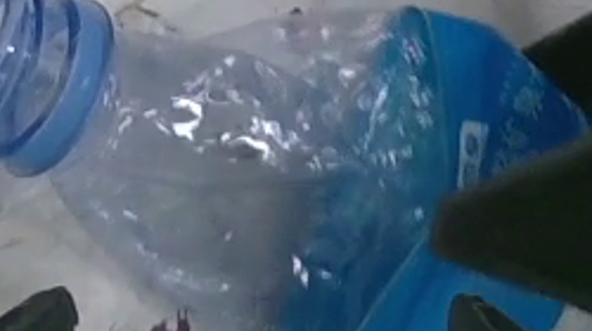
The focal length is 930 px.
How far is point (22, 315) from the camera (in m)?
0.132
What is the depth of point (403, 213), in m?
0.207
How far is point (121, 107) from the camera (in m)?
0.195
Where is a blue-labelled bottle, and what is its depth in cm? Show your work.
Pixel: (264, 169)
Opposite edges: (230, 330), (259, 22)
Apparent size = sqrt((259 - 230)**2 + (330 - 22)**2) = 309 px
True size ~ 7.3 cm
Depth = focal length * true size / apparent size = 930 * 7.3 / 309 = 22.0 cm
